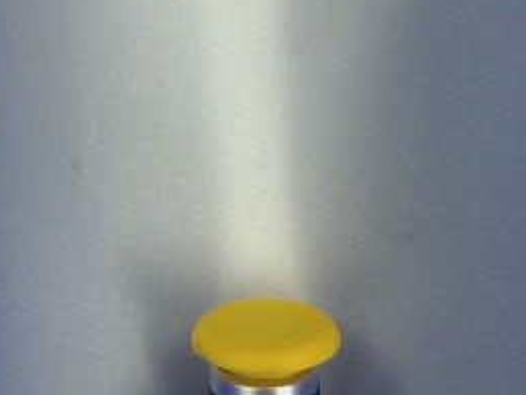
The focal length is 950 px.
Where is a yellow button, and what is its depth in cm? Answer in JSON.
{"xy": [270, 343], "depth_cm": 24.4}
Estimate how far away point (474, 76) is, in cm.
26.5
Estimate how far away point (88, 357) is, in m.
0.268
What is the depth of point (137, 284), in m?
0.267
